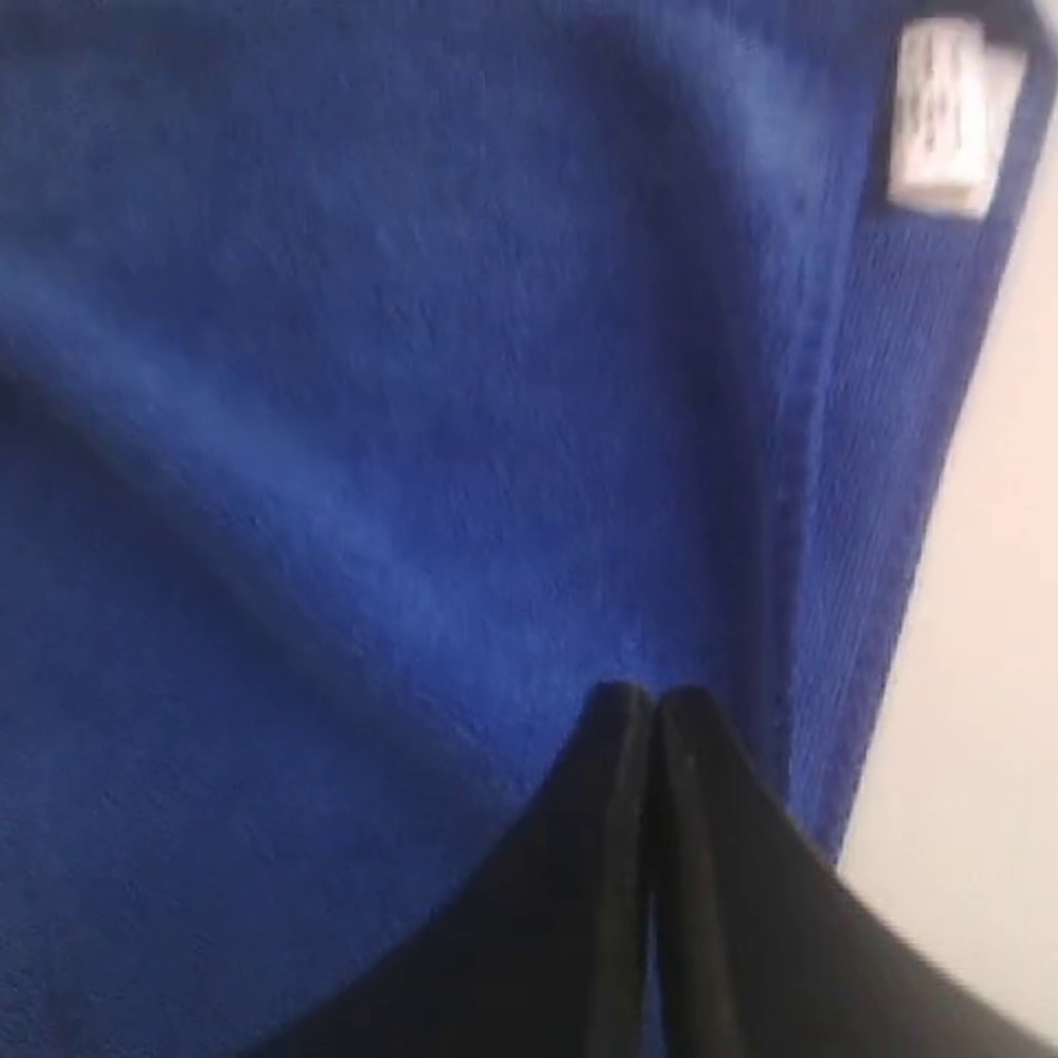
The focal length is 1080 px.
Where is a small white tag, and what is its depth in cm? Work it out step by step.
Position in the image: (957, 82)
Endpoints: (895, 109), (1009, 123)
Span in pixels = √((1009 - 895)² + (123 - 109)²) = 115 px
Actual span ≈ 1.9 cm
Depth = focal length · actual span / span in pixels = 1080 · 1.9 / 115 = 17.8 cm
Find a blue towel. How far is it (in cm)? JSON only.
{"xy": [439, 364], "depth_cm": 17.7}
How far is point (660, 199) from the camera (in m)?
0.174
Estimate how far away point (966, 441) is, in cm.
18.1
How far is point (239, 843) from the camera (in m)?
0.176
